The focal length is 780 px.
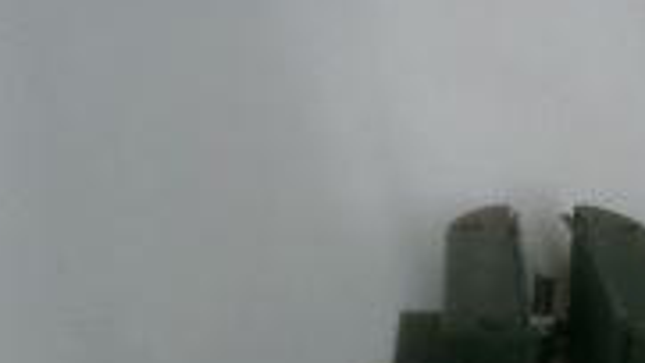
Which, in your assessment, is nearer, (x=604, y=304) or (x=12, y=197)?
(x=604, y=304)

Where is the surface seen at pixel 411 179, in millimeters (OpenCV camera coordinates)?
(14, 0, 116)

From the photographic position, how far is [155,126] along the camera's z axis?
0.408 ft

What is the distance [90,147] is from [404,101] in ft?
0.16

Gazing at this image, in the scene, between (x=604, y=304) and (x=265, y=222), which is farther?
(x=265, y=222)

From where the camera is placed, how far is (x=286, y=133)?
4.74 inches

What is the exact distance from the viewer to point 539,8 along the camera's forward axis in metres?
0.12

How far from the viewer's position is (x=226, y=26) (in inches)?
4.94

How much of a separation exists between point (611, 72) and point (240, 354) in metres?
0.07

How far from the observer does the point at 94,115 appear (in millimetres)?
126

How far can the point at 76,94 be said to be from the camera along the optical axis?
0.418ft

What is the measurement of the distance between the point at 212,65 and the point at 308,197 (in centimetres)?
2.6

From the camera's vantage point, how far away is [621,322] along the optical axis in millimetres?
68

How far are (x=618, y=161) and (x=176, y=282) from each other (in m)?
0.07

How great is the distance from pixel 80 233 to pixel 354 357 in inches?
1.77

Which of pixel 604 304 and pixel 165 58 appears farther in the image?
pixel 165 58

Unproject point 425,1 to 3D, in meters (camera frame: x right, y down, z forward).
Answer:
(0.016, -0.028, 0.120)

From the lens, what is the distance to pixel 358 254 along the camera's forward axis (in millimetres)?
115

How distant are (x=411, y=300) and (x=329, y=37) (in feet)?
0.14

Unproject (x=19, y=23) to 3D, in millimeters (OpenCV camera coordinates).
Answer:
(-46, -24, 131)

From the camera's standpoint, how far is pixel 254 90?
0.12 metres
